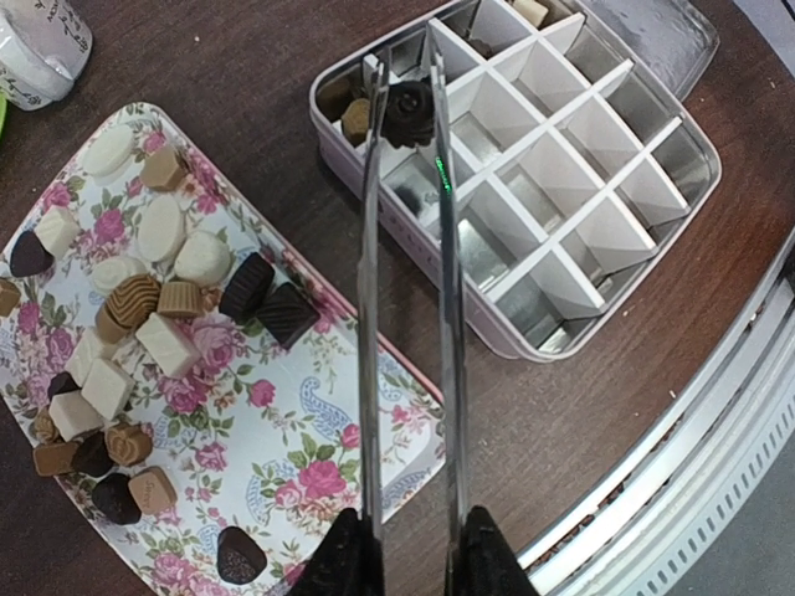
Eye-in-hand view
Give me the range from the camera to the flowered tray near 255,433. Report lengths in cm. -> 21.2 cm
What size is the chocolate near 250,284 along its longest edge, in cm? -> 3.4 cm
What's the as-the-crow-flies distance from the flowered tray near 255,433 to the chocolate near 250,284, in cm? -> 8.2 cm
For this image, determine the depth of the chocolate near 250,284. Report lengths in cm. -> 19.8 cm
